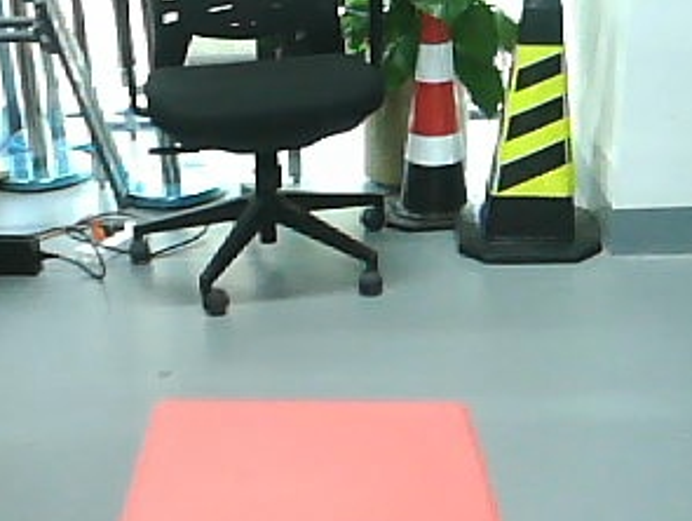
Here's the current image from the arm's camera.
* **lens-to-spot at (674, 156) distance:** 2.64 m
* **depth reading for the spot at (482, 317):** 2.46 m
* **the spot at (568, 327) camera range:** 2.40 m
* **measured distance the spot at (568, 327) to the spot at (482, 317):** 0.18 m
* **the spot at (78, 327) camera distance:** 2.52 m
* **Euclidean the spot at (334, 266)–the spot at (674, 156):** 0.81 m
* **proximity winner the spot at (442, 34) vs the spot at (392, 447):** the spot at (392, 447)
* **estimated 3D distance, the spot at (442, 34) to the spot at (78, 327):** 1.13 m
